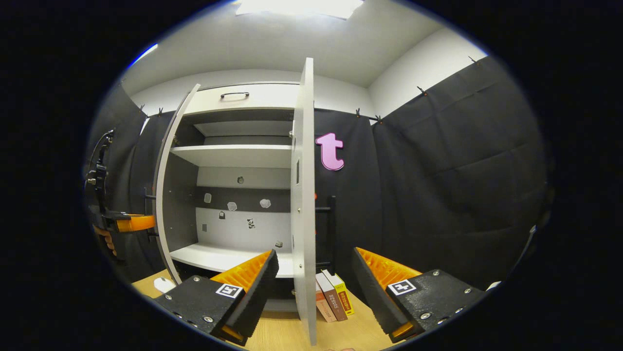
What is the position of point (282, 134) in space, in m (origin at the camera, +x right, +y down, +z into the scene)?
(-0.155, -0.255, 0.751)

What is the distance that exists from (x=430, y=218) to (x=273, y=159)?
876 millimetres

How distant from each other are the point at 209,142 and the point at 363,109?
2.033 m

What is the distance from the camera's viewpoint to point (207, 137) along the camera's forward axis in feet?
2.246

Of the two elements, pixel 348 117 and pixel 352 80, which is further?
pixel 352 80

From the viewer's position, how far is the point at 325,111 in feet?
3.799

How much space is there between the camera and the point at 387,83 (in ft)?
5.311

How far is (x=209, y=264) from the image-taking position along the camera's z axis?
383mm

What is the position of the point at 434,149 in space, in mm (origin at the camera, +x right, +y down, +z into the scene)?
(697, -189, 671)

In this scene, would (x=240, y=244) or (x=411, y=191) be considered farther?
(x=411, y=191)

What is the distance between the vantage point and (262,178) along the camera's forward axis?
2.420ft

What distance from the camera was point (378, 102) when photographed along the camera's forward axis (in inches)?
73.07

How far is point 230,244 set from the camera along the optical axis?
2.077 feet

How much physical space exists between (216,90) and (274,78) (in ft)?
5.828

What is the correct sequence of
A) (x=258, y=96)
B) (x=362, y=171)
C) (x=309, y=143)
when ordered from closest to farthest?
(x=309, y=143) < (x=258, y=96) < (x=362, y=171)

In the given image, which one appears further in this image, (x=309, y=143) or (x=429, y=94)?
(x=429, y=94)

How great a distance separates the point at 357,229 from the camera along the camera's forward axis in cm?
96.2

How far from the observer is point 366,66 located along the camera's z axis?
1653 mm

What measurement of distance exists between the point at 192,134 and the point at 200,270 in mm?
666

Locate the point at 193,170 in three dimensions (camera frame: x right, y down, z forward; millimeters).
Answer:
(-585, -46, 601)

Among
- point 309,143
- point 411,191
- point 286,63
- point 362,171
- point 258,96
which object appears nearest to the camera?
point 309,143

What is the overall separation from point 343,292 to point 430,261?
553mm

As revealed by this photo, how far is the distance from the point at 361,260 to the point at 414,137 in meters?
1.012
